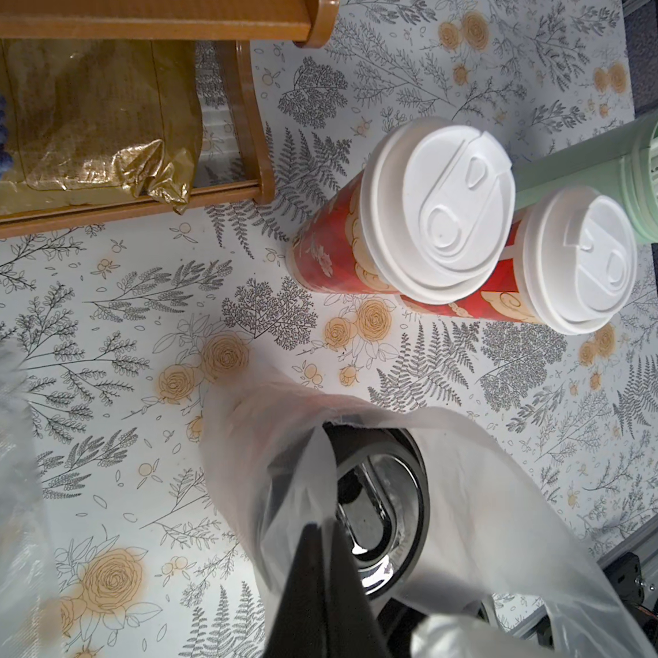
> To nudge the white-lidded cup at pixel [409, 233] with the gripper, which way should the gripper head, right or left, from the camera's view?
right
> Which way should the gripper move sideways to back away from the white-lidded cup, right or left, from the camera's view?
left
